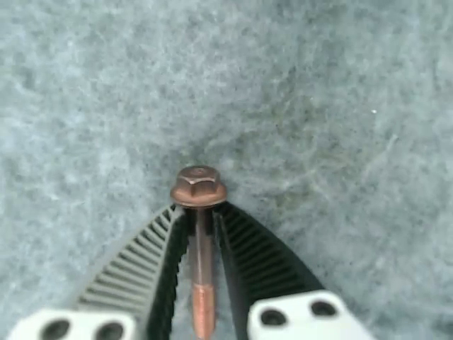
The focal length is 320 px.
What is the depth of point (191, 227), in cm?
12.0
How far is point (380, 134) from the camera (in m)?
0.135
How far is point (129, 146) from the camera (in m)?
0.124
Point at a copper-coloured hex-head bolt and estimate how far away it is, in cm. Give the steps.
Pixel: (199, 188)
Endpoints: (173, 187), (225, 187)
Size in pixels = 225 - 173 = 52 px
True size ≈ 1.9 cm
Distance = focal length * true size / size in pixels = 320 * 1.9 / 52 = 11.7 cm
